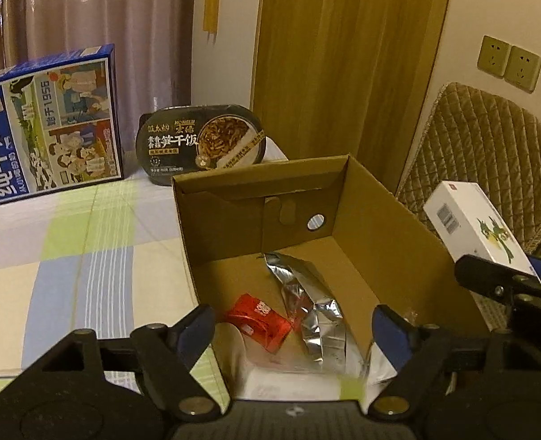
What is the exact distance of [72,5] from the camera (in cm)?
95.5

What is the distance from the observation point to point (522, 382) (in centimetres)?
5.3

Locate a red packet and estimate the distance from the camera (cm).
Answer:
(259, 323), 32.5 cm

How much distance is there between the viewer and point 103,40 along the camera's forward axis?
1.10 m

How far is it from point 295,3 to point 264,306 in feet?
1.85

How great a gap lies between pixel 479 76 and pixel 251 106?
1.828ft

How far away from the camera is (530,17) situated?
45.7 centimetres

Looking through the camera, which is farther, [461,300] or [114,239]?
[114,239]

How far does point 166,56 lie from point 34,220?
40.94 inches

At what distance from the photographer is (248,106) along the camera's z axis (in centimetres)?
69.4

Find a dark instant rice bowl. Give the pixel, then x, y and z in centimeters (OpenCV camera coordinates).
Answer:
[203, 142], at (-10.9, -12.4, 51.9)

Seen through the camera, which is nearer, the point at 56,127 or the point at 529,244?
the point at 56,127

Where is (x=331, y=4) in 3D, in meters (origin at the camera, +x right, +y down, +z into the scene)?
(0.118, -0.450, 0.581)

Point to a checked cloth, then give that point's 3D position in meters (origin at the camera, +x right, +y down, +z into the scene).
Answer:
[56, 258], at (-0.300, 0.050, 0.393)

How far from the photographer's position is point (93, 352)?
0.08m

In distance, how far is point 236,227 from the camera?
39.4cm

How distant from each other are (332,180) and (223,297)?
7.45 inches

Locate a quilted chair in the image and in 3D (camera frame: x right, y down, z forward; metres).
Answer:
(493, 160), at (0.486, -0.136, 0.606)

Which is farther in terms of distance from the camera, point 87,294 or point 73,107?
point 73,107

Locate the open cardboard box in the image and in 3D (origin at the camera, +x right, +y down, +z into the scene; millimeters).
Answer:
(390, 231), at (129, 12, 342)

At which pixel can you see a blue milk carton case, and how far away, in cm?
[42,124], 42.6 cm

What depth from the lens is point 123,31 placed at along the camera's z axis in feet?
3.64

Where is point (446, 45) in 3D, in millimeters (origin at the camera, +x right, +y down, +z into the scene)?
(457, -471, 711)
